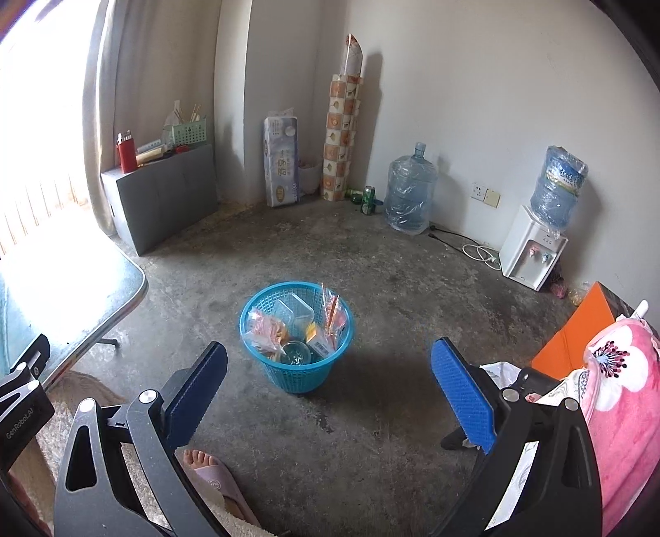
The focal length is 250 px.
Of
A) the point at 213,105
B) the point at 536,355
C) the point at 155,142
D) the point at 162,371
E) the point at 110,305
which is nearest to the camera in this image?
the point at 110,305

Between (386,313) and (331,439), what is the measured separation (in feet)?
1.59

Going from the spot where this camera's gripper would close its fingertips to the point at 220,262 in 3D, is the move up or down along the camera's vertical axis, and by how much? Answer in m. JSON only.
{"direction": "up", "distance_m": 0.086}

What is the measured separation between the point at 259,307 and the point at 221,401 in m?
0.29

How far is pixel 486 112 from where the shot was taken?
38.60 inches

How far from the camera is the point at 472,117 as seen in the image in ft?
3.42

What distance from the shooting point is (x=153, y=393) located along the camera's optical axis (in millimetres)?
68

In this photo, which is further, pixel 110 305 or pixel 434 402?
pixel 434 402

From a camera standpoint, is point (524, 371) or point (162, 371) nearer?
point (524, 371)

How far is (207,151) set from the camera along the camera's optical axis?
1.12 metres

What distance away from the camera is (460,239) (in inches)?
54.75

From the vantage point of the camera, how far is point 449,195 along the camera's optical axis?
1.36 metres

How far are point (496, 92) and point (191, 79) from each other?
5.499ft

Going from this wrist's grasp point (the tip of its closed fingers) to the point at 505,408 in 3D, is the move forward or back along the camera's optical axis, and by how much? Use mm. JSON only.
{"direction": "back", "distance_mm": 68}

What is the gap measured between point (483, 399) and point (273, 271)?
0.99m

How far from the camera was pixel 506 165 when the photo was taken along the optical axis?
1.07 metres

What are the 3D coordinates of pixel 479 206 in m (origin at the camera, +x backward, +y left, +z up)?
(-1.287, -0.904, 0.400)

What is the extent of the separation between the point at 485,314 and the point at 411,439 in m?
0.63

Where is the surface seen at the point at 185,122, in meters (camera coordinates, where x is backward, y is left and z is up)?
(-1.010, 0.748, 0.793)

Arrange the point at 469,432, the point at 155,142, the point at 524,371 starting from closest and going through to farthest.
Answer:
the point at 469,432, the point at 524,371, the point at 155,142

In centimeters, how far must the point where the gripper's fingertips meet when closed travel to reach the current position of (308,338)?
46.8

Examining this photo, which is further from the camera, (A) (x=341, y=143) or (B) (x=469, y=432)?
(A) (x=341, y=143)

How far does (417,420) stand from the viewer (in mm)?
587

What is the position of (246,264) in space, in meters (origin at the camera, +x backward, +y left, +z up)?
(-1.031, 0.340, 0.038)

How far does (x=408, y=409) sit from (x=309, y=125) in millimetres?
1655

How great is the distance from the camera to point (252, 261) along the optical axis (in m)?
1.06

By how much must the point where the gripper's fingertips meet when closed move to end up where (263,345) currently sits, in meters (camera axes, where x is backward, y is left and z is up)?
(-0.365, 0.131, -0.110)
